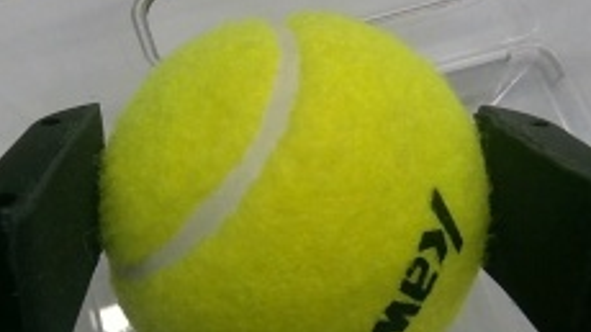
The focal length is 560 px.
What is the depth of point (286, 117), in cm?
7.8
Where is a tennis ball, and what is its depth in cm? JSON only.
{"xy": [294, 212], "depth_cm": 7.7}
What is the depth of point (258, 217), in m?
0.078
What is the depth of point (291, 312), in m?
0.080
